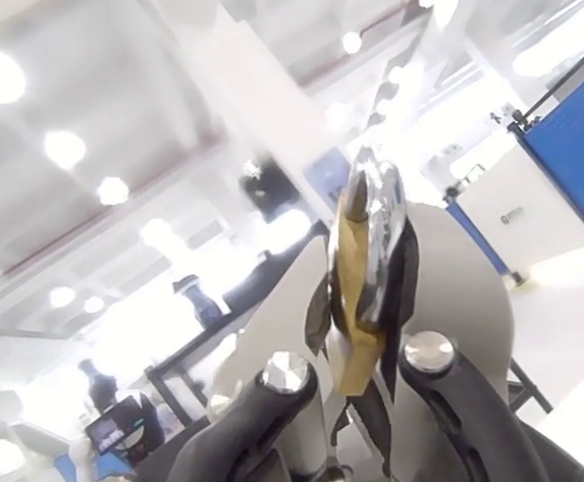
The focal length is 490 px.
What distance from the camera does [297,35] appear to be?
4993 millimetres

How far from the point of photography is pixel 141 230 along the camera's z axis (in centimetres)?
608.2

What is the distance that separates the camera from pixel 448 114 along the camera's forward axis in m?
6.14

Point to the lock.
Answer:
(367, 237)

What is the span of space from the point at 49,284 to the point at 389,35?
4904mm

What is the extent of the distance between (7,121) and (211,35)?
5.688 feet

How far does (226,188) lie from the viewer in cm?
596.7

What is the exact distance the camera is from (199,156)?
563.3 cm

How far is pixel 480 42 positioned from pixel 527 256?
3.63 meters

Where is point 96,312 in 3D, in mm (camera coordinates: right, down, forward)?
(-2440, 882, 6628)

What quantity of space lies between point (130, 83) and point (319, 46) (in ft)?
6.78

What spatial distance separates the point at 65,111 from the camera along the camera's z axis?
4.23m

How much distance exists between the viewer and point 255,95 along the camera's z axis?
3.42 m

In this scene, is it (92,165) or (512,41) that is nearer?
(92,165)

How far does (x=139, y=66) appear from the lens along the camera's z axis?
423.2cm

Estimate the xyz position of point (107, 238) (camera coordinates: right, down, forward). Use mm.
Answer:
(-2043, -38, 5887)
